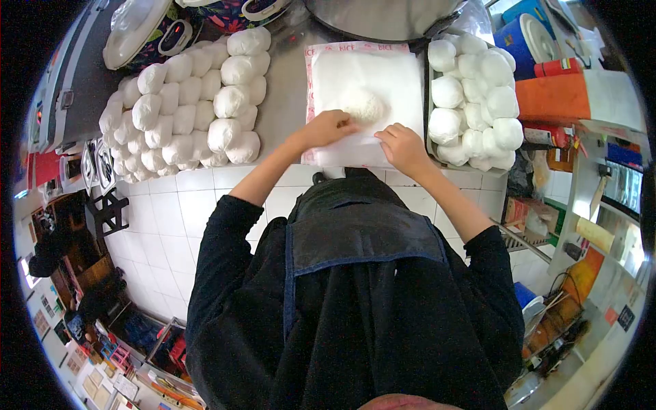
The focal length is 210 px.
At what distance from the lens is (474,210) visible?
0.364 m

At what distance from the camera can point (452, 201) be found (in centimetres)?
36.8

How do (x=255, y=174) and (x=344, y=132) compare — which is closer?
(x=255, y=174)

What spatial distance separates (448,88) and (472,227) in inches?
12.11

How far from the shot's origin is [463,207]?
36.4 cm

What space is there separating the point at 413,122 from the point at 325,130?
0.216 metres

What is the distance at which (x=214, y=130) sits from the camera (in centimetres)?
37.2

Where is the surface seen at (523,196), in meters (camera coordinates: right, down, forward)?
(1.401, -0.106, 1.100)

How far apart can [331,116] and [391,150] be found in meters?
0.130

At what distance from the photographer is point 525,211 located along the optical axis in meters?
1.021

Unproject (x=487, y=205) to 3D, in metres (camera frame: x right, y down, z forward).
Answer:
(1.197, -0.044, 1.349)

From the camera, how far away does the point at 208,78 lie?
334 mm

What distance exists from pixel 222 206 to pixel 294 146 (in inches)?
6.49

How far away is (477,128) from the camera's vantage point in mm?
371

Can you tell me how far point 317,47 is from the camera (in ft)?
1.254

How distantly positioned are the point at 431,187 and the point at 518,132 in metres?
0.256

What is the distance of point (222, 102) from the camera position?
0.345 meters

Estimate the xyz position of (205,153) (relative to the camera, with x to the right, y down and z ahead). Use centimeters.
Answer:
(-29.7, -13.2, 40.0)

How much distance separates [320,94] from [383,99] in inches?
5.56
